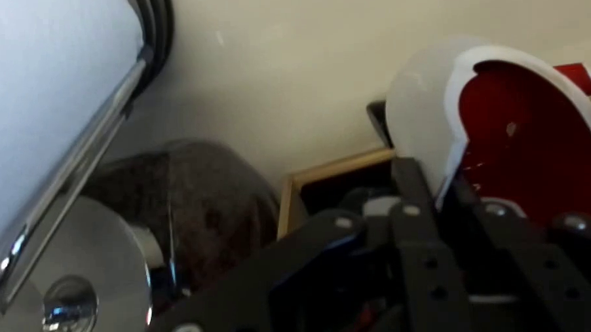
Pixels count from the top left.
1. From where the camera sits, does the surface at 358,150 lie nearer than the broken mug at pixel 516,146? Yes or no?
No
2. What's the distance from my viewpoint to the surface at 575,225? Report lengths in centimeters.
11.4 centimeters
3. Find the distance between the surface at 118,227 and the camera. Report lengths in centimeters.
27.0 centimeters
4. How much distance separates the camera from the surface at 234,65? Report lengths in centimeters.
34.3 centimeters
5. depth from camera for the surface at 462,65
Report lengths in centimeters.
17.4 centimeters
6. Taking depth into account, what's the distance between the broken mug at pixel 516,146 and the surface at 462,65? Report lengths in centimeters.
4.6 centimeters
